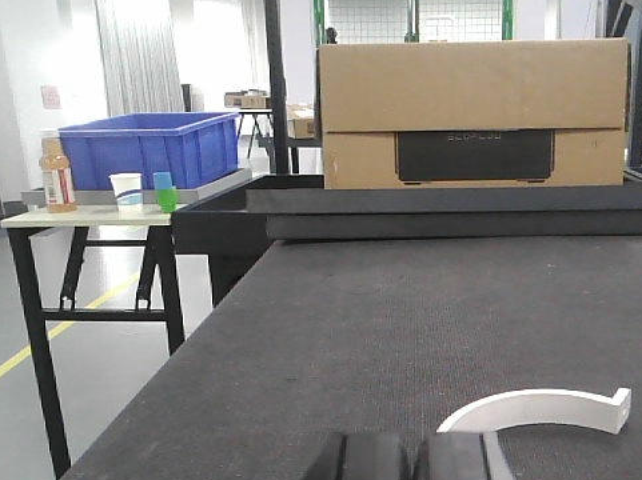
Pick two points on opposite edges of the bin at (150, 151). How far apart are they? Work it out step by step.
Physical size ~ 46.3 cm
Edge pixels: (66, 152), (237, 150)
Size in pixels = sqrt((237 - 66)**2 + (152 - 150)**2) = 171 px
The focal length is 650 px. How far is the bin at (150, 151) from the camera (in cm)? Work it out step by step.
Distance = focal length * physical size / size in pixels = 650 * 46.3 / 171 = 176.0 cm
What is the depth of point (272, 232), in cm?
107.3
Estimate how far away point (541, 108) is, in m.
1.017
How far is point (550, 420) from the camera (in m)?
0.472
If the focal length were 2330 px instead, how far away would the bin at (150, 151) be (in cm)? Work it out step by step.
Distance = focal length * physical size / size in pixels = 2330 * 46.3 / 171 = 630.9 cm
